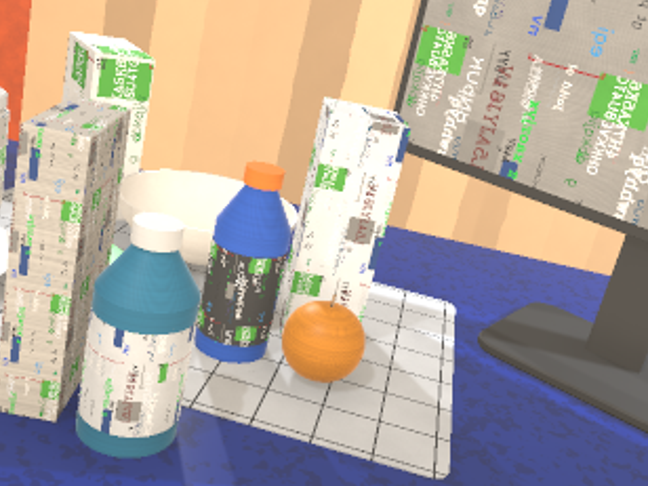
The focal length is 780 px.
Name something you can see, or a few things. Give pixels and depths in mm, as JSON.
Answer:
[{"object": "box", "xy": [343, 207], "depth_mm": 632}, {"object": "bottle", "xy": [139, 343], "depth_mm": 455}]

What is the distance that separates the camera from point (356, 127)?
0.61m

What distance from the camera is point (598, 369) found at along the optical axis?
2.390 feet

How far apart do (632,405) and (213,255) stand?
382mm

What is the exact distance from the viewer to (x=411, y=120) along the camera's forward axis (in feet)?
2.72

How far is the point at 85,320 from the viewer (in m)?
0.52

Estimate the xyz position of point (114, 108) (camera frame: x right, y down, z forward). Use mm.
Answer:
(-136, -88, 510)

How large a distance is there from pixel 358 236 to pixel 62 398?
262mm

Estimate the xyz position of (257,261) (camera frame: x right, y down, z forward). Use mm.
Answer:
(-49, 14, 585)

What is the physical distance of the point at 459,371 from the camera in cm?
68.6

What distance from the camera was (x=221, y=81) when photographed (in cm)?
115.4

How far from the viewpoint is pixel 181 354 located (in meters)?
0.48

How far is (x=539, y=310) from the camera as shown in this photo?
836 millimetres
